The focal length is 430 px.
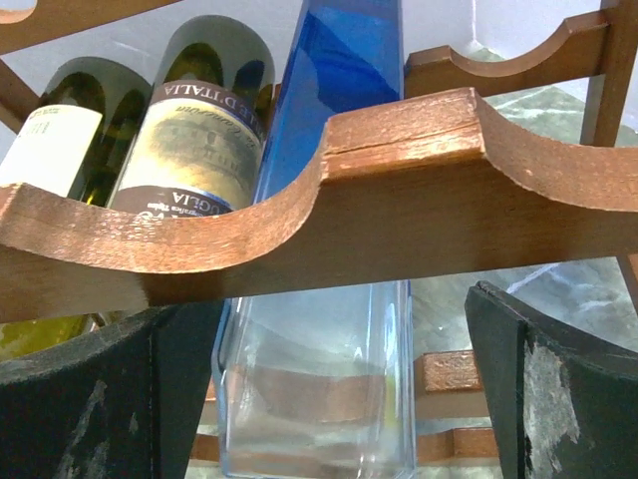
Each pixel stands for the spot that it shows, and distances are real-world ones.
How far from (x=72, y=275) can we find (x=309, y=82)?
138mm

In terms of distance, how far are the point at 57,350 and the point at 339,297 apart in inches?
2.85

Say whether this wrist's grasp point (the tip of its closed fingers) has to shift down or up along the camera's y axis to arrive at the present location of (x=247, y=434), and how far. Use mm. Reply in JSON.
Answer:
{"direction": "down", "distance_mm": 31}

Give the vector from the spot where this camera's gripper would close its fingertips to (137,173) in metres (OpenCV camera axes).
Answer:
(-0.097, -0.050, 0.070)

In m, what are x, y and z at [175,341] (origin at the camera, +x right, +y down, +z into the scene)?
(-0.036, 0.026, 0.116)

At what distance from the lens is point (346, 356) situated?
0.125 m

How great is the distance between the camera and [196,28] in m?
0.286

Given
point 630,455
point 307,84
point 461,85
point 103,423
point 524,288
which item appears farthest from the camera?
point 524,288

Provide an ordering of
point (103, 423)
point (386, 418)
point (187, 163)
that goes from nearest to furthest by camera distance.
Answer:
point (103, 423) < point (386, 418) < point (187, 163)

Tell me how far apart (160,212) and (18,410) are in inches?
5.85

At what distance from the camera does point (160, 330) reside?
4.20 inches

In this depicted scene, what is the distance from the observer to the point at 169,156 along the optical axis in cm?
22.3

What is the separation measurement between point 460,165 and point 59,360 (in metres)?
0.078

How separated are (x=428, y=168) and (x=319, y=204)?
19 millimetres

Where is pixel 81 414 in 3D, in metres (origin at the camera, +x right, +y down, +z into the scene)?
(-0.041, 0.030, 0.079)

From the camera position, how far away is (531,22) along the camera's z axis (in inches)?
17.21

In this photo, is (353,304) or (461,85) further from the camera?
(461,85)

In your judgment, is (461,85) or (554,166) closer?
(554,166)

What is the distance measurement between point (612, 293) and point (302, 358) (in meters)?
0.268

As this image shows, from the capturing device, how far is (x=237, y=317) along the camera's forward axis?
126mm

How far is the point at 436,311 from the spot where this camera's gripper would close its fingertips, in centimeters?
20.0

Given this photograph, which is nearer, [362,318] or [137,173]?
[362,318]

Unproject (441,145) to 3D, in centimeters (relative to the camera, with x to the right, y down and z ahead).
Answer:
(1.8, -1.4, 6.3)

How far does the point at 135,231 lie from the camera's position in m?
0.100

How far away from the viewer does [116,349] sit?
91 mm

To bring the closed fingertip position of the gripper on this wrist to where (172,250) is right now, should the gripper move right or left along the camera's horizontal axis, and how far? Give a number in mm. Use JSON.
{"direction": "left", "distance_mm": 41}

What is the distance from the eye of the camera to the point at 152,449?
0.104 m
